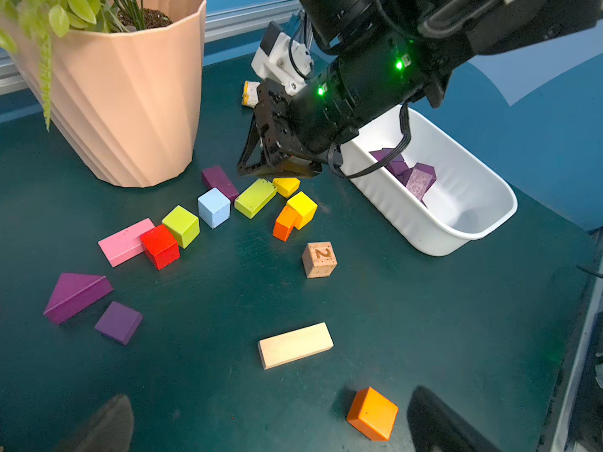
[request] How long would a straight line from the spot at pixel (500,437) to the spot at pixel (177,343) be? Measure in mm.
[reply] 337 millimeters
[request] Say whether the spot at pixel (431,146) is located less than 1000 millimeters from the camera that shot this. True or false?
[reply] true
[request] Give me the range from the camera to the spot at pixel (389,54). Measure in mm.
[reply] 183 millimeters
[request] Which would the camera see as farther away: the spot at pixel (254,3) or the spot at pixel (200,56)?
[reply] the spot at pixel (254,3)
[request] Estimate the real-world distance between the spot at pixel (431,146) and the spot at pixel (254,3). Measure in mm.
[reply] 424 millimeters
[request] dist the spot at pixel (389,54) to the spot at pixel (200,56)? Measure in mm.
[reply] 205 millimeters
